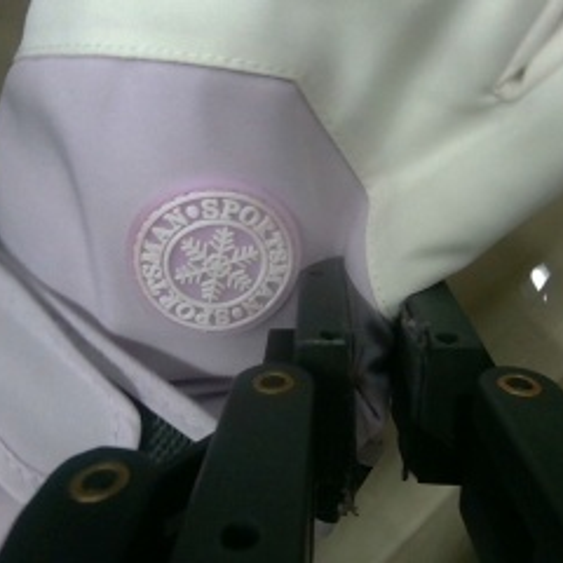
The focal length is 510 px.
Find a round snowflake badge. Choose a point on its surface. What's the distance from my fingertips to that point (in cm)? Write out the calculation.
Where the fingertips would meet: pixel (355, 320), depth ~ 11.2 cm
Round snowflake badge: pixel (214, 261), depth ~ 8.3 cm
Ahead = object depth - fingertip depth = 8.3 - 11.2 = -2.9 cm
Right of the fingertips ~ -2.5 cm
Down from the fingertips ~ -1.2 cm
Straight-line distance = sqrt(ahead**2 + right**2 + down**2) = sqrt((-2.9)**2 + (-2.5)**2 + (-1.2)**2) = 4.0 cm
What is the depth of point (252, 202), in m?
0.081
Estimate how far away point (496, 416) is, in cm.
6.5
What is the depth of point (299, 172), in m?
0.083
